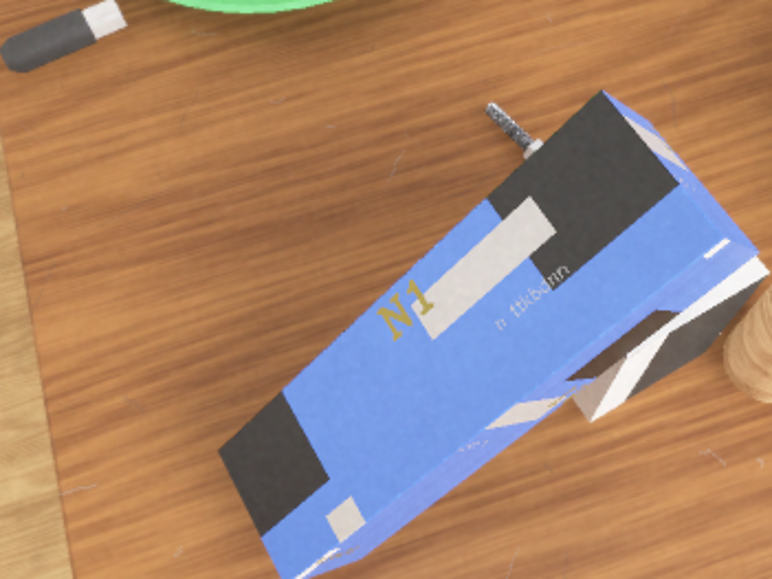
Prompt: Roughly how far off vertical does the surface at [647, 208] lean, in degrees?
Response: 53

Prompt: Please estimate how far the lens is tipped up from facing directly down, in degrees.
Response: 24

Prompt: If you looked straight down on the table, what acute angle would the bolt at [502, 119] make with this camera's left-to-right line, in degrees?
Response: 52

